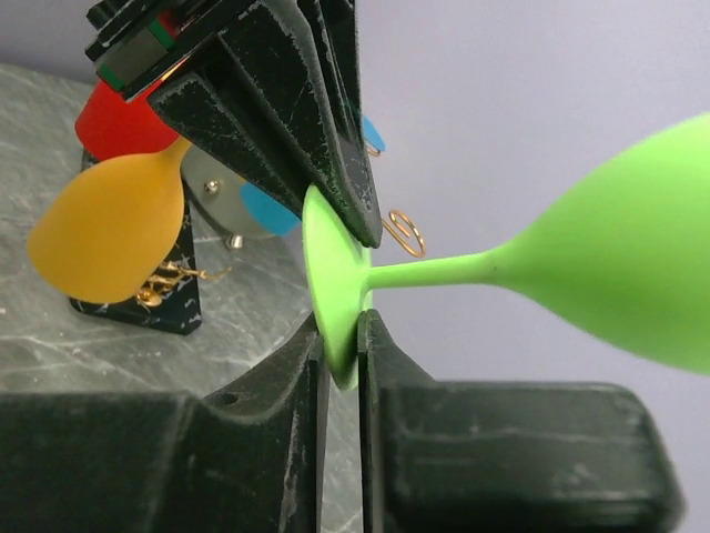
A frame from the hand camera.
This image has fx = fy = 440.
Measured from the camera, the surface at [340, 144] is 14.5 centimetres away.
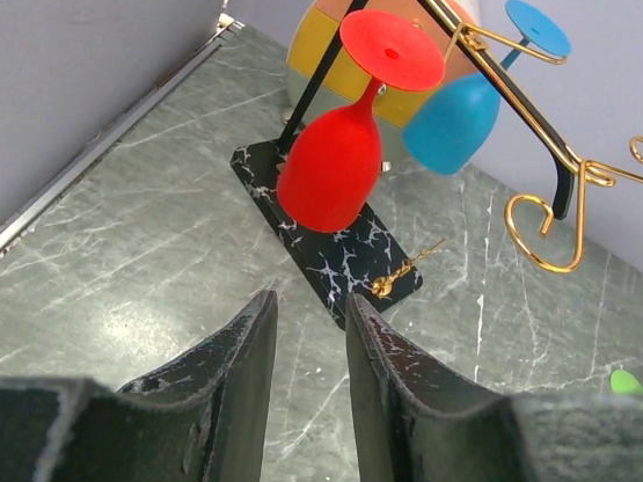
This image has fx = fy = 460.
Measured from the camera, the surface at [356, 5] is 43.7 centimetres away.
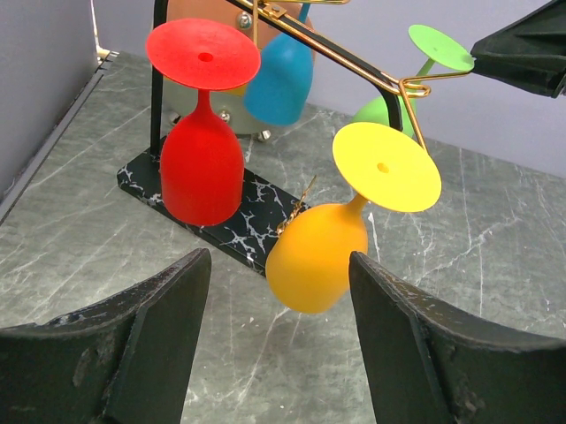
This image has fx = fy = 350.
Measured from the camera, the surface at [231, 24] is 44.2 centimetres away.
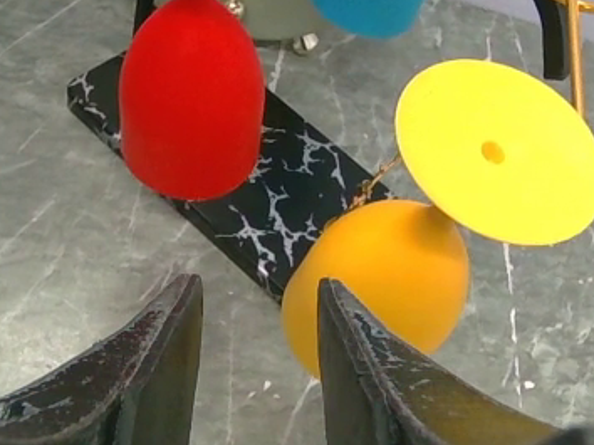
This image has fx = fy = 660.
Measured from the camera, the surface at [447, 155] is 21.9 centimetres away.
